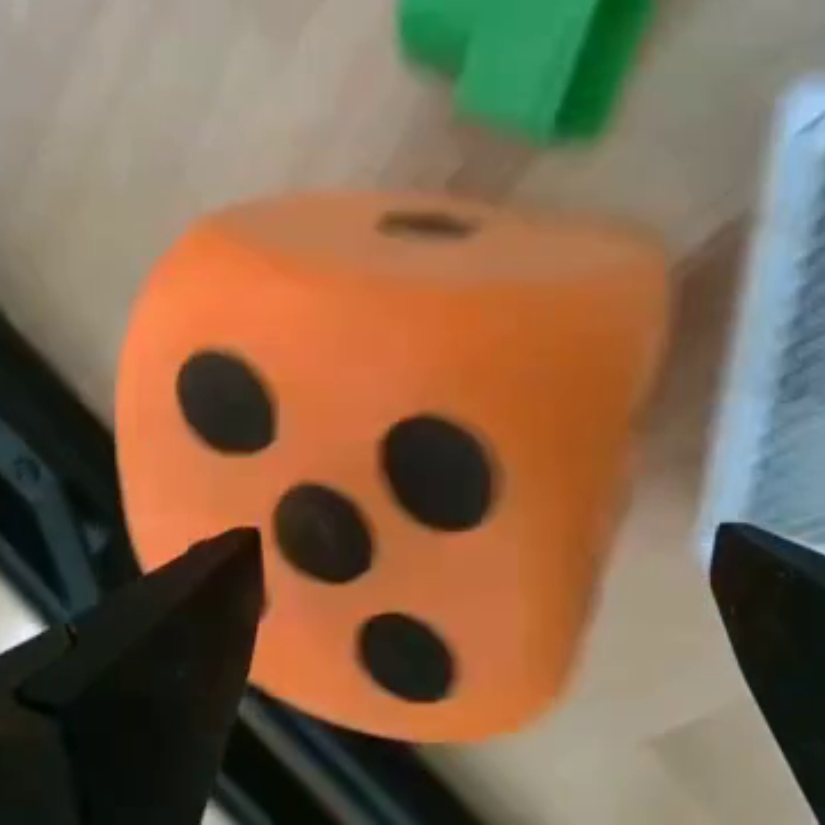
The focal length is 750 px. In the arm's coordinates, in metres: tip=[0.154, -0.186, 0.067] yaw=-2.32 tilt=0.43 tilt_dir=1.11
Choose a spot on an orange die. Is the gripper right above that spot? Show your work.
Orange die: at (388, 436)
Where the gripper would land: (492, 533)
Offset right in the picture ≈ -0.016 m
Offset up in the picture ≈ 0.013 m
Picture right, in the arm's axes = (cos(yaw), sin(yaw)) = (cos(-2.32), sin(-2.32)) = (-0.681, -0.732)
Picture up, in the arm's axes = (-sin(yaw), cos(yaw)) = (0.732, -0.681)
Move = offset right × picture right + offset up × picture up = -0.016 × (-0.681, -0.732) + 0.013 × (0.732, -0.681) = (0.020, 0.003) m
Goal = tip + move = (0.154, -0.186) + (0.020, 0.003) = (0.174, -0.183) m
Distance to move = √(0.020² + 0.003²) = 0.02022 m
Lined up (within 0.02 m)? 0.02022 ≥ 0.02, so no
